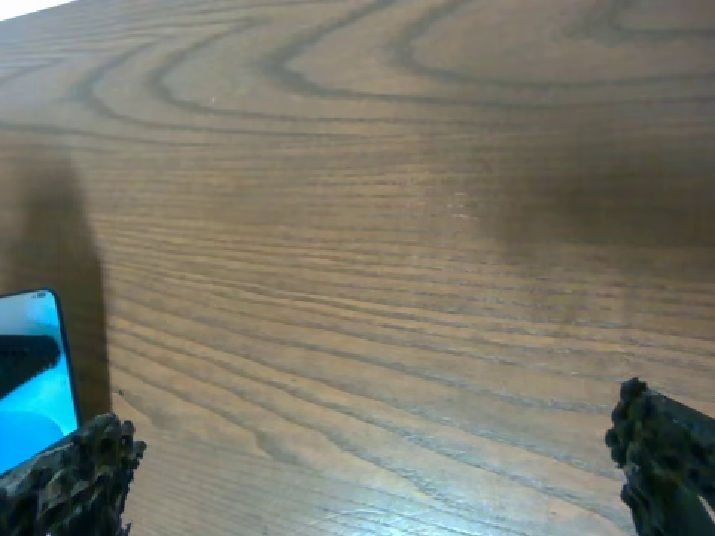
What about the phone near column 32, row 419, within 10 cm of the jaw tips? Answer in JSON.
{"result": false}
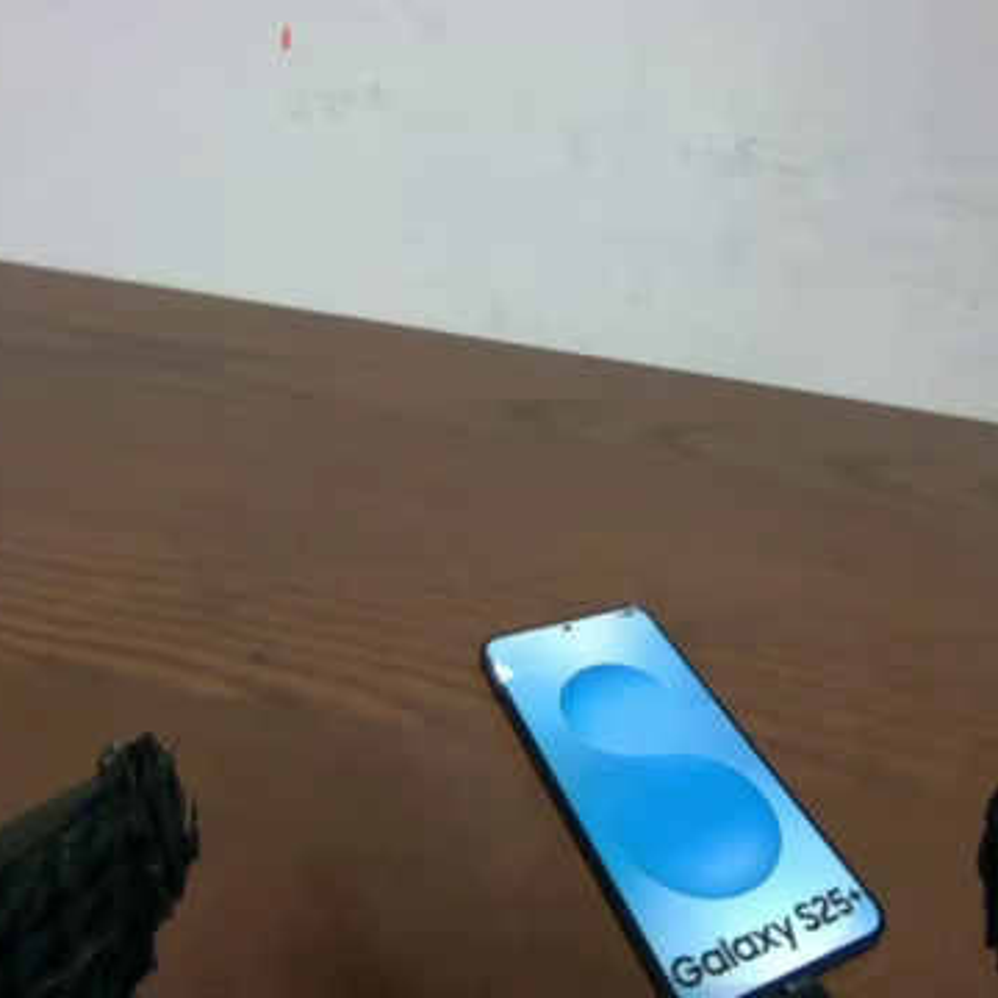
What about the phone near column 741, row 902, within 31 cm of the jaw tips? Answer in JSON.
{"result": true}
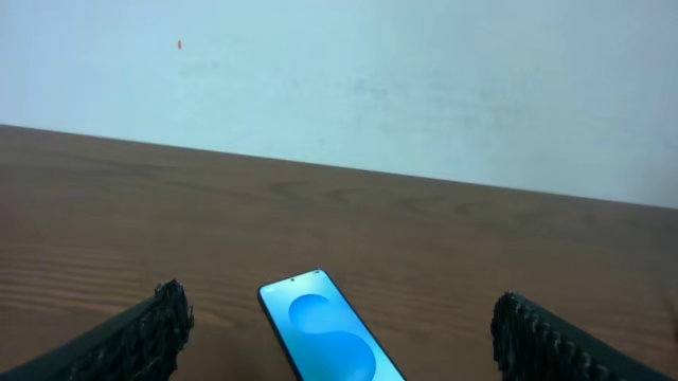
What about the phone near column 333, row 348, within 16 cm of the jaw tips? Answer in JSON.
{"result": false}
